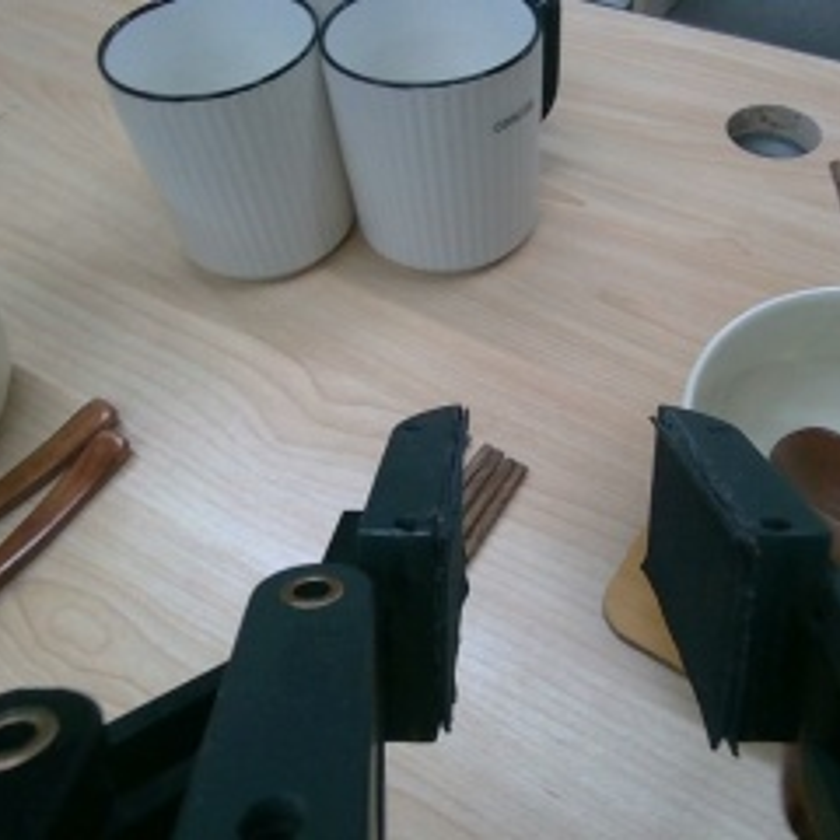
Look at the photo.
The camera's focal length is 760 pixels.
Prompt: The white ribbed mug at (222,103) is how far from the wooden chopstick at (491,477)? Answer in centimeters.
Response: 16.8 cm.

